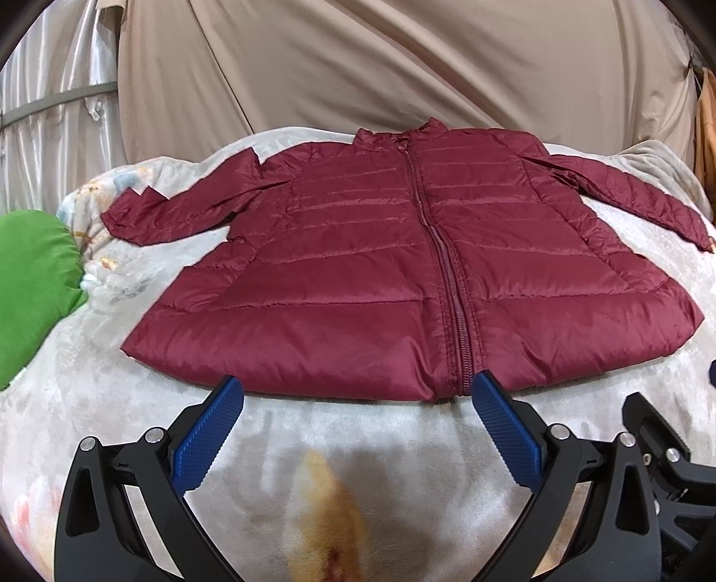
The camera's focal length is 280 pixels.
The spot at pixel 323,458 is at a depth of 0.137 m.
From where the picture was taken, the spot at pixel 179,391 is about 0.177 m away.
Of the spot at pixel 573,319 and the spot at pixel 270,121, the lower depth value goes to the spot at pixel 573,319.
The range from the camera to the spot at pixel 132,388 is 0.176 m.
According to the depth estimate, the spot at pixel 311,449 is 0.142 m from the camera.
